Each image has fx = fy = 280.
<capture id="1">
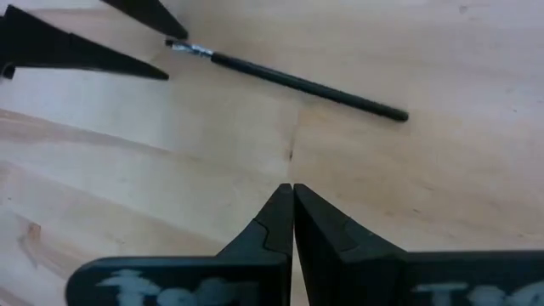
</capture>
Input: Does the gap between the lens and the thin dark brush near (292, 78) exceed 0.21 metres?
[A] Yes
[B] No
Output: B
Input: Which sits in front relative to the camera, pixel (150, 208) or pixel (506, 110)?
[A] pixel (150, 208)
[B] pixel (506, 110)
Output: B
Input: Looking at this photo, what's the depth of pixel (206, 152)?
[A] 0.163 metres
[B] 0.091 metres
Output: A
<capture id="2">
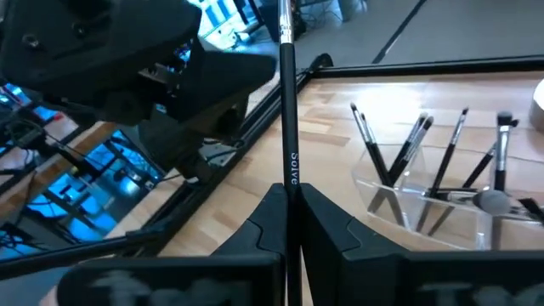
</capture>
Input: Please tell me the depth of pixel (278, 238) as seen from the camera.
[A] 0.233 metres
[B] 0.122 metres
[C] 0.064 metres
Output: C
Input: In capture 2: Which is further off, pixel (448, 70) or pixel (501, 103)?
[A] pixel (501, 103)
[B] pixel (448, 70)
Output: B
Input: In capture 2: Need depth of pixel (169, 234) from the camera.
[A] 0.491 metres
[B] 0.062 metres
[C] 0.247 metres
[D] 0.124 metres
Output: A
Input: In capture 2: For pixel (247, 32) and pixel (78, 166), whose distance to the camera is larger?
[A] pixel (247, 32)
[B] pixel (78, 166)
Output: A
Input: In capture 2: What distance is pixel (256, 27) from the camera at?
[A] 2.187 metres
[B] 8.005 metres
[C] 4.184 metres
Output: C
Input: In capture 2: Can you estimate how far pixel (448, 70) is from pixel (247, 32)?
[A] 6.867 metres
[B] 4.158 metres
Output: B
